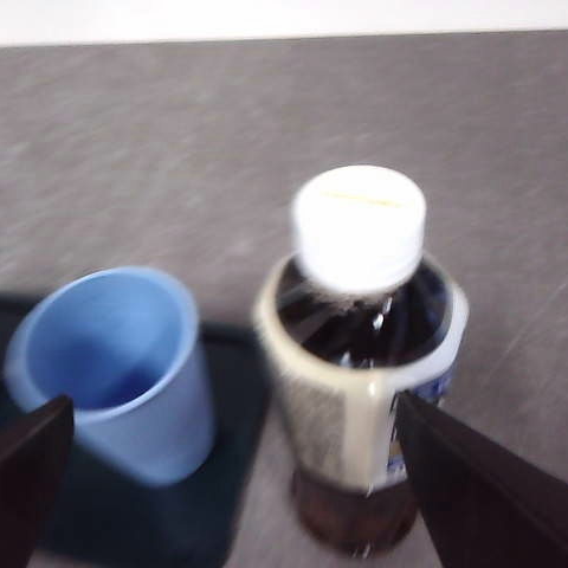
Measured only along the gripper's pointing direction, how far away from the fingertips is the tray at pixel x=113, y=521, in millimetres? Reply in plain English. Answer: In the gripper's forward direction, the gap from the tips to the tray at pixel x=113, y=521 measures 120 millimetres.
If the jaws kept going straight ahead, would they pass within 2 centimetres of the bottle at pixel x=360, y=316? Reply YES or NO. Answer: NO
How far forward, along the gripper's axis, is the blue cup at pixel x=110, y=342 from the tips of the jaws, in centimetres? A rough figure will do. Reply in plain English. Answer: For the fingertips to be even with the blue cup at pixel x=110, y=342, the arm must advance 15 centimetres.
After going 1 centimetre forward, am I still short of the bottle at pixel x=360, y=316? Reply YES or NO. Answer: YES
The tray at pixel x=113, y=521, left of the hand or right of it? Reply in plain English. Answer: Relative to the gripper, the tray at pixel x=113, y=521 is on the left.
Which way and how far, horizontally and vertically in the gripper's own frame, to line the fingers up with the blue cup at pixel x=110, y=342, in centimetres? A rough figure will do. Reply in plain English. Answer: The sideways and vertical offset from the gripper's axis to the blue cup at pixel x=110, y=342 is 7 centimetres to the left and 6 centimetres down.
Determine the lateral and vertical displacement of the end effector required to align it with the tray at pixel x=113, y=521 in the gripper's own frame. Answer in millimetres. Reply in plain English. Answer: The in-plane displacement from the gripper axis to the tray at pixel x=113, y=521 amounts to 66 millimetres to the left and 154 millimetres down.
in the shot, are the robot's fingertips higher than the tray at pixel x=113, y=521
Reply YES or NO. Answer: YES.
